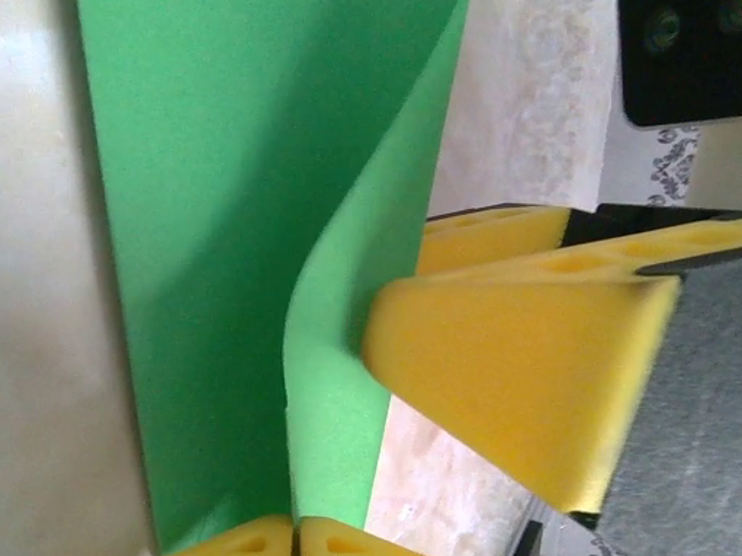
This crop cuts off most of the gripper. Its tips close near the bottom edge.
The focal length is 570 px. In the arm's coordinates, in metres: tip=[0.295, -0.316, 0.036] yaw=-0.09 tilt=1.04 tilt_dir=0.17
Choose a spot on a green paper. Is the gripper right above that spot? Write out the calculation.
Green paper: at (246, 99)
Spot straight below the gripper: (225, 517)
Gap right in the image ≈ 0.003 m
Gap up in the image ≈ 0.070 m
Image right, in the arm's axes = (cos(yaw), sin(yaw)) = (cos(-0.09), sin(-0.09)) = (0.996, -0.090)
Image up, in the arm's axes = (-sin(yaw), cos(yaw)) = (0.090, 0.996)
Move = gap right * image right + gap up * image up = 0.003 * (0.996, -0.090) + 0.070 * (0.090, 0.996) = (0.009, 0.069) m
New position = tip + move = (0.295, -0.316) + (0.009, 0.069) = (0.304, -0.247) m
Length of the move = sqrt(0.009^2 + 0.069^2) = 0.070 m
Lined up (within 0.02 m)? 0.070 >= 0.02, so no
